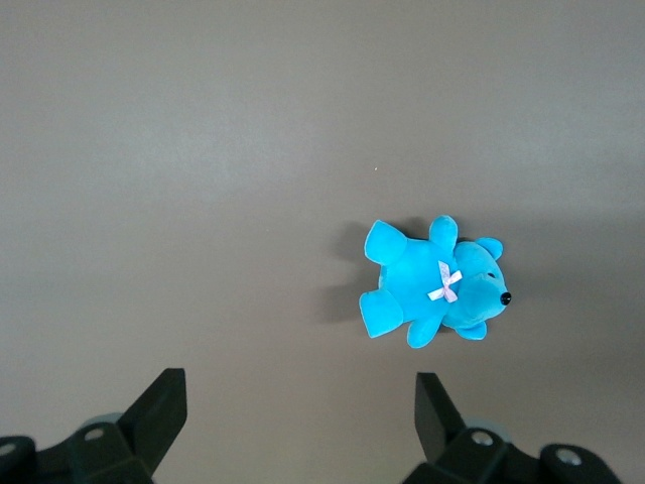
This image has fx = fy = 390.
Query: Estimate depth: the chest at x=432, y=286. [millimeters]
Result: 506
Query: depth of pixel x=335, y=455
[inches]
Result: 23.6
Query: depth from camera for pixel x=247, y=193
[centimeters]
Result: 53.7
